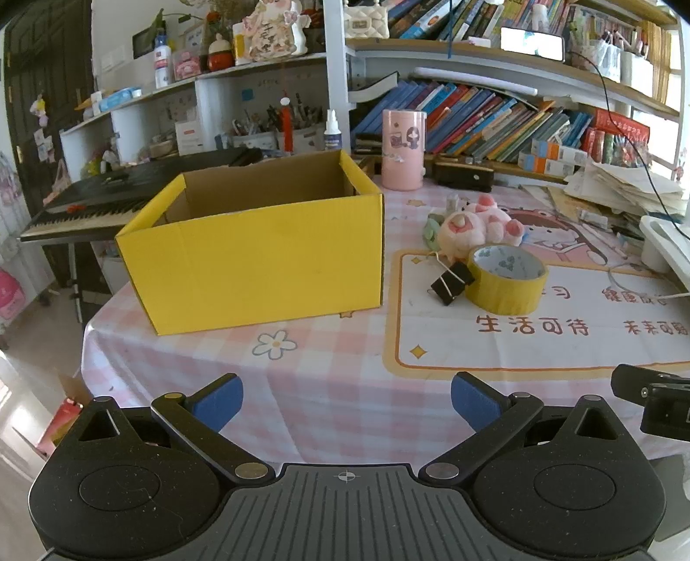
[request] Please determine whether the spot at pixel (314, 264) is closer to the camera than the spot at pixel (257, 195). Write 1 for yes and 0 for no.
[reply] 1
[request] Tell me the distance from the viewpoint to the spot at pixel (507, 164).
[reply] 71.4 centimeters.
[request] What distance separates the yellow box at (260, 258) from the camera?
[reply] 27.0 centimeters.
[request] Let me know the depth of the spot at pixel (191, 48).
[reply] 68.5 centimeters.
